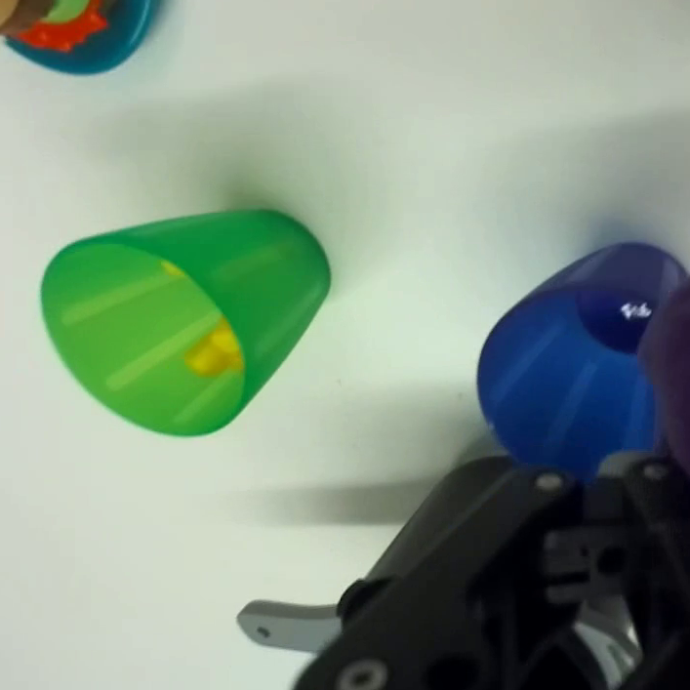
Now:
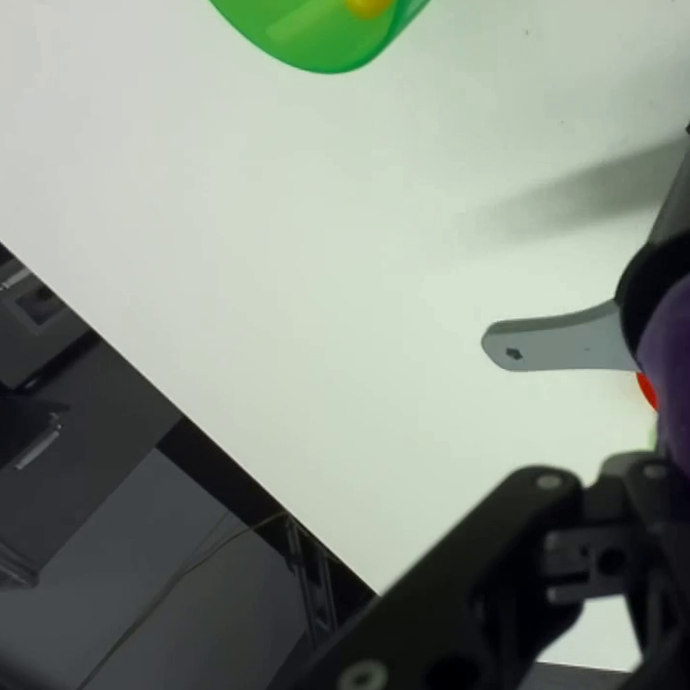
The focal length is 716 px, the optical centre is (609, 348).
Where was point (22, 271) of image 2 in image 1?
out of view
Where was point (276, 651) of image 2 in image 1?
out of view
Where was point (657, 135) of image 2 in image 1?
[416, 479]
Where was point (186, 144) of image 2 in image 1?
out of view
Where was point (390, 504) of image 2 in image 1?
out of view
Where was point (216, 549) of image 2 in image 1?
out of view
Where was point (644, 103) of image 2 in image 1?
[410, 456]
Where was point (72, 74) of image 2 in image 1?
out of view
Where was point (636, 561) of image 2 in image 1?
on the gripper
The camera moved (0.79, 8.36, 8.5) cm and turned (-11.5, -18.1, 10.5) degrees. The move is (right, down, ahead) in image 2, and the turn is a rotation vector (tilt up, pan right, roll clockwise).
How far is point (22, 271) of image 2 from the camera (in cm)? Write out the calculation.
Same point in image 1: out of view, so can't triangulate
Depth ≈ 174.4 cm
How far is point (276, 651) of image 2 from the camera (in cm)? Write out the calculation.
Same point in image 1: out of view, so can't triangulate
Depth ≈ 266.4 cm
